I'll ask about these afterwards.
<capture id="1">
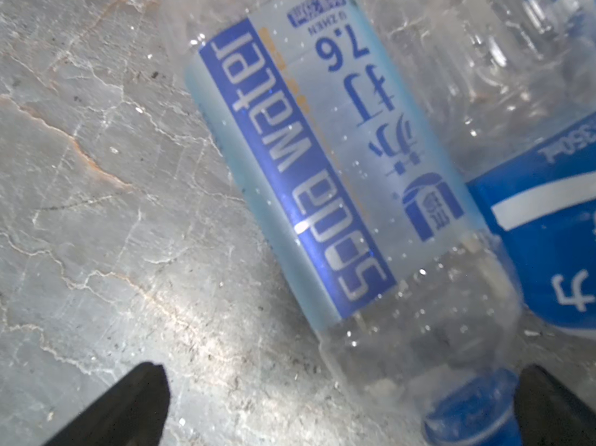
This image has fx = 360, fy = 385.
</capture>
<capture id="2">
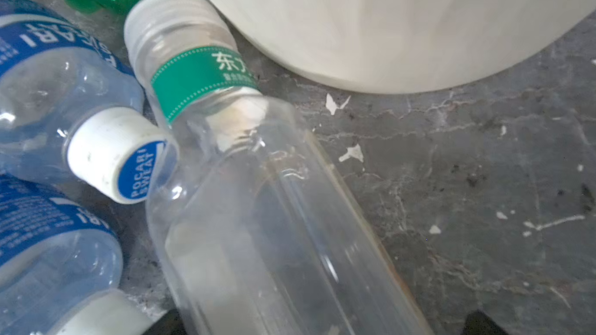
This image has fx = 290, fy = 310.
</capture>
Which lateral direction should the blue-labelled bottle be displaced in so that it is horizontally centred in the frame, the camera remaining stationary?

right

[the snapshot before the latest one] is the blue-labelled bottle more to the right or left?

right

